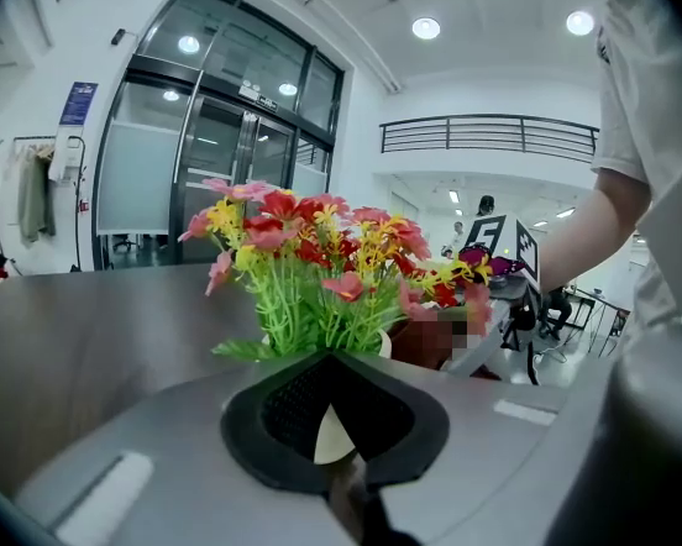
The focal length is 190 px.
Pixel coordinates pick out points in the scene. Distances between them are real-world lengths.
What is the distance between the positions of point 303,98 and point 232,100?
1378mm

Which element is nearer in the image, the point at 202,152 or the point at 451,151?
the point at 202,152

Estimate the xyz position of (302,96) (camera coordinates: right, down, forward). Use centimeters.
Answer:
(-64.2, -302.4, 239.1)

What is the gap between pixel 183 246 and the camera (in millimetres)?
1856

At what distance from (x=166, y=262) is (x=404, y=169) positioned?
4549 mm

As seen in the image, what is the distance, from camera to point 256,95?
179.7cm

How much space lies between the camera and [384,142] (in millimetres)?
3910

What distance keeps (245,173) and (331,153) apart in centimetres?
186.5

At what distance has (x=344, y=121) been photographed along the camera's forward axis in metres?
3.010

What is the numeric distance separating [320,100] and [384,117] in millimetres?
1897

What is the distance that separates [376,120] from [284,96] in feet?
7.754

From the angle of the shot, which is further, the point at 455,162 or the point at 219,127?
the point at 455,162

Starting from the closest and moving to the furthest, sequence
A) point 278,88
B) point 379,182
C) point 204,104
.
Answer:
point 204,104, point 278,88, point 379,182

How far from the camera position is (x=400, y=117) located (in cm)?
353.9

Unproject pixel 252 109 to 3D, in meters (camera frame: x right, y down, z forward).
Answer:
(-1.228, -2.292, 1.904)

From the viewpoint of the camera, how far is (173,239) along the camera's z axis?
1.714 meters

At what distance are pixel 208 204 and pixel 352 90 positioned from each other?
3.549 metres

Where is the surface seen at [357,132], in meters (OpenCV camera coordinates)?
(0.374, -2.882, 3.255)

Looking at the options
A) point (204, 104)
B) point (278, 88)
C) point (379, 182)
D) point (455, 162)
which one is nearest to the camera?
point (204, 104)

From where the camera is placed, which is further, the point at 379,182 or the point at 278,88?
the point at 379,182

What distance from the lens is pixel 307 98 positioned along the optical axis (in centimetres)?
252.6

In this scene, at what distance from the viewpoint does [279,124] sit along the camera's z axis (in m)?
2.299

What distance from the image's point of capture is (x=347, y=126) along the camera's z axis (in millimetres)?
3000
